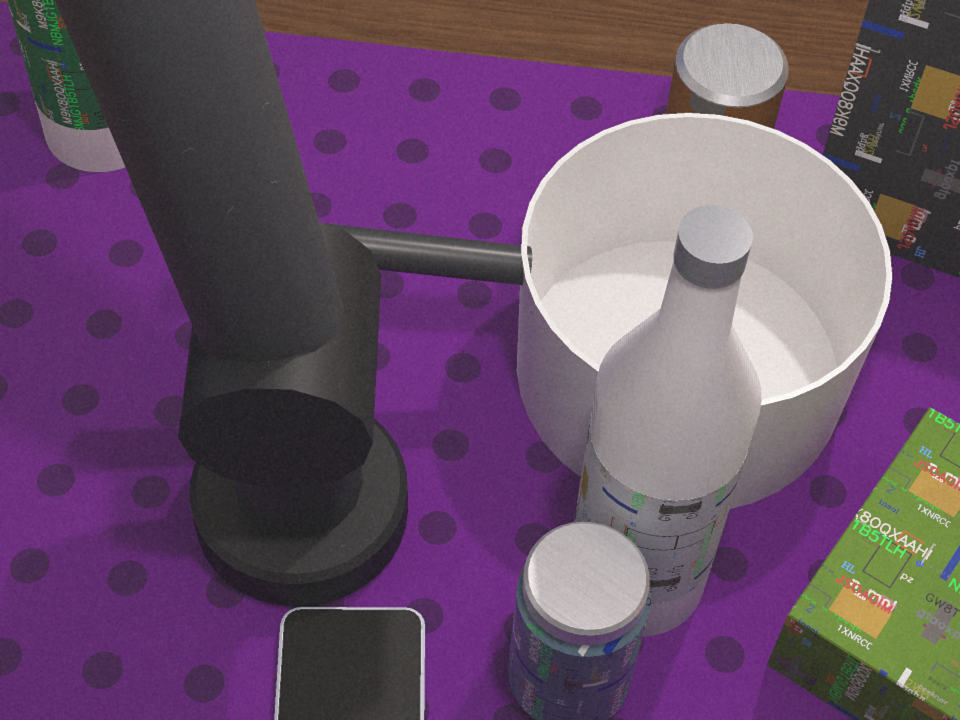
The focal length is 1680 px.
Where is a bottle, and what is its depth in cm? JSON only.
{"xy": [676, 418], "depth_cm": 74.0}
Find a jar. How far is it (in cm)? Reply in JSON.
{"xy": [578, 623], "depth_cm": 78.0}
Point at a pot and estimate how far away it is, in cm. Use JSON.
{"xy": [626, 262], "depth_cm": 104.2}
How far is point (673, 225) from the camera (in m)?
1.04
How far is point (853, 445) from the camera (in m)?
0.98
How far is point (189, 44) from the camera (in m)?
0.60
